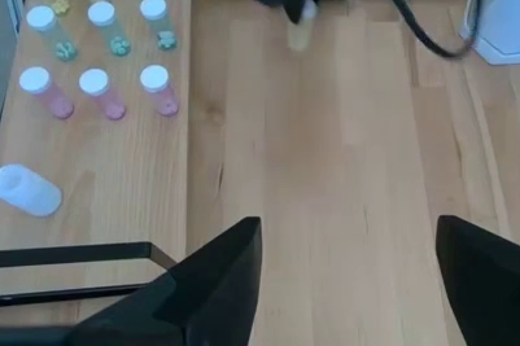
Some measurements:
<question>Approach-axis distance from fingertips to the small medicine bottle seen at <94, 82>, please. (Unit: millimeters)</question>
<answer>approx. 304 mm</answer>
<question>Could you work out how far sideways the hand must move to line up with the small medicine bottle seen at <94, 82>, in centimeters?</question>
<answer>left 21.8 cm</answer>
